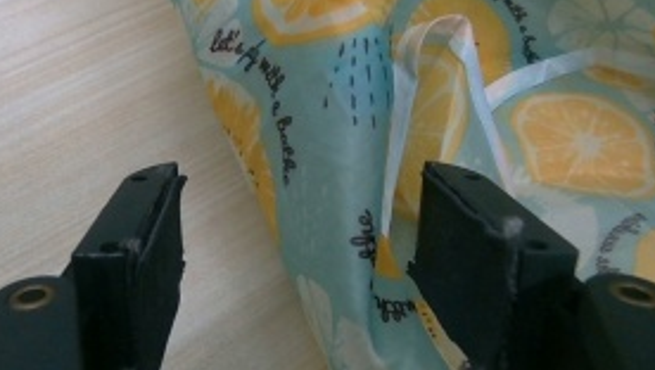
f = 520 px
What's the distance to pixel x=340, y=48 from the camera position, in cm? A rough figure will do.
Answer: It's roughly 11 centimeters from the lens.
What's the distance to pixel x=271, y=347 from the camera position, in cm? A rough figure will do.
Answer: It's roughly 14 centimeters from the lens.
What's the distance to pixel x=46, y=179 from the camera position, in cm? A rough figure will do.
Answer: It's roughly 15 centimeters from the lens.
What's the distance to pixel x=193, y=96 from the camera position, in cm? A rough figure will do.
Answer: It's roughly 18 centimeters from the lens.
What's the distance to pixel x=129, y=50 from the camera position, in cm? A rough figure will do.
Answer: It's roughly 18 centimeters from the lens.
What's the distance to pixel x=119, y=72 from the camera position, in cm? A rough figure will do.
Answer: It's roughly 18 centimeters from the lens.
